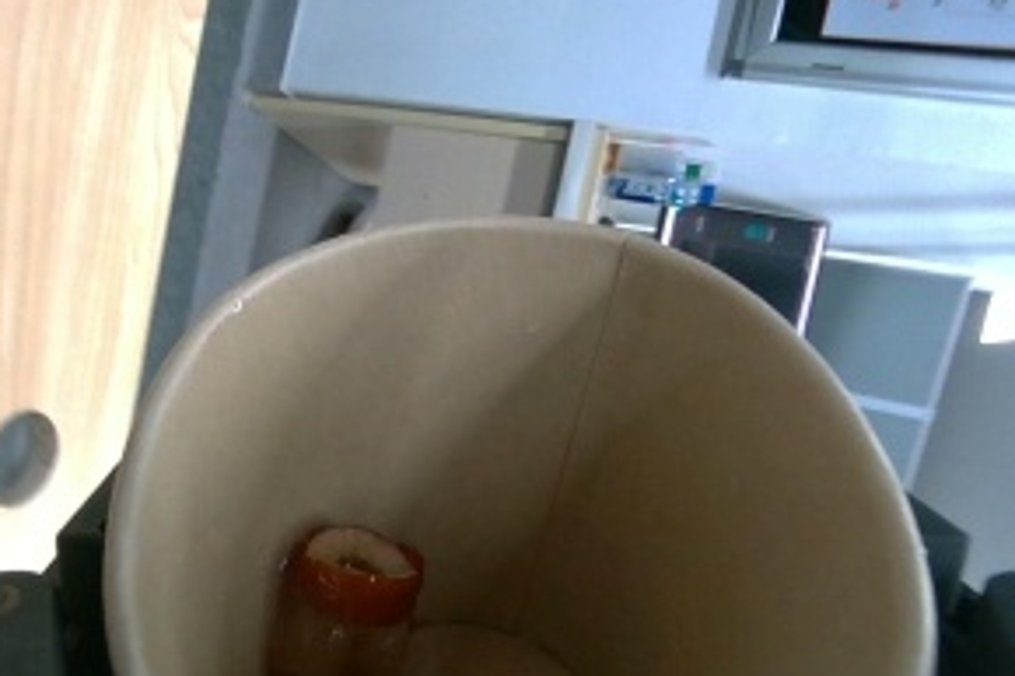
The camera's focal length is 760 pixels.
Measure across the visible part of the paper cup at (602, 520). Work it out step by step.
Actual size ≈ 7.3 cm
Endpoints: (110, 520), (911, 520)
Apparent size = 911 − 110 = 801 px
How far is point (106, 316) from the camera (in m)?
0.419
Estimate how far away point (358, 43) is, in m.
1.497
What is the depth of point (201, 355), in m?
0.079
